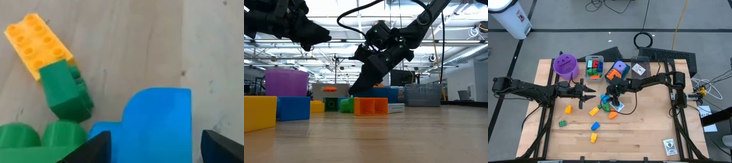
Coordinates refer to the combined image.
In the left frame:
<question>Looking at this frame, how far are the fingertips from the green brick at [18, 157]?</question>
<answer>About 73 millimetres straight-line.</answer>
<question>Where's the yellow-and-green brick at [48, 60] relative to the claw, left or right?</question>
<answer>The yellow-and-green brick at [48, 60]? left.</answer>
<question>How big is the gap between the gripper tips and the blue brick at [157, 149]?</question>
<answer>Estimated at 11 millimetres.</answer>
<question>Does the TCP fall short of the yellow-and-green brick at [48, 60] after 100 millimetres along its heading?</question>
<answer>no</answer>
